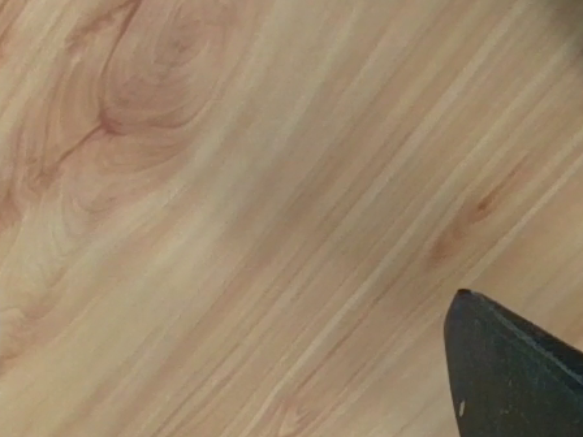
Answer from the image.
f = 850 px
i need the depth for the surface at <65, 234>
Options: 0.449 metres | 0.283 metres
0.283 metres
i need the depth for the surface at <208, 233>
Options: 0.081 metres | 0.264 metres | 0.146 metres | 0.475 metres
0.264 metres
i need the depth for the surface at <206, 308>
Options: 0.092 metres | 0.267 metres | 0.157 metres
0.267 metres
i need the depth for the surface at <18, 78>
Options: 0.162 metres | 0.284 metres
0.284 metres
